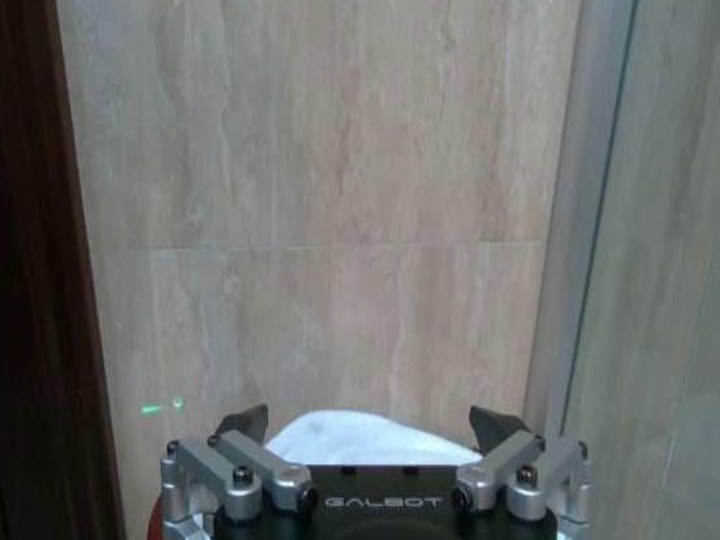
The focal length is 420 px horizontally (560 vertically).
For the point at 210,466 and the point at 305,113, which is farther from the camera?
the point at 305,113

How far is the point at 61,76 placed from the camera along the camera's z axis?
35.0cm

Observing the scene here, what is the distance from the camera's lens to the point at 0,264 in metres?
0.472

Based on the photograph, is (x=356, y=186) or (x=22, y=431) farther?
(x=22, y=431)

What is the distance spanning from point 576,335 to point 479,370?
0.122m

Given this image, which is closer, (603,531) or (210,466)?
(210,466)

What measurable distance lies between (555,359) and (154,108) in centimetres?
48.4

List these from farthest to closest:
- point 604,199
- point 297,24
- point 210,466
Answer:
point 604,199 → point 297,24 → point 210,466

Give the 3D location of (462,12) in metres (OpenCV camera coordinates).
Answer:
(0.098, -0.184, 0.408)

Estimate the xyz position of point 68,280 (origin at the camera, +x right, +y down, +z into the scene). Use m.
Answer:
(-0.269, 0.007, 0.379)

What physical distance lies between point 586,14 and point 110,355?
1.785 feet

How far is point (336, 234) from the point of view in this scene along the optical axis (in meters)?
0.434

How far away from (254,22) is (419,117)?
0.553ft

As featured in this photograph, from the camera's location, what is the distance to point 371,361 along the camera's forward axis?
474 mm

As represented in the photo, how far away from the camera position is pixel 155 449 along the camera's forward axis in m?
0.449

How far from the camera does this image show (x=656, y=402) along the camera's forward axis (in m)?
0.440

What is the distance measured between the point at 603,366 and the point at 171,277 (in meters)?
0.482

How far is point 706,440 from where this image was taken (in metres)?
0.392

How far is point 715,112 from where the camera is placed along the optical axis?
38.7cm

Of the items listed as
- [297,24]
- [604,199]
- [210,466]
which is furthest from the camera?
[604,199]

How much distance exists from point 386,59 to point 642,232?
0.300 metres

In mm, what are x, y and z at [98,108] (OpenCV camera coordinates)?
(-231, -107, 367)

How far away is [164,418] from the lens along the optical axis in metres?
0.443
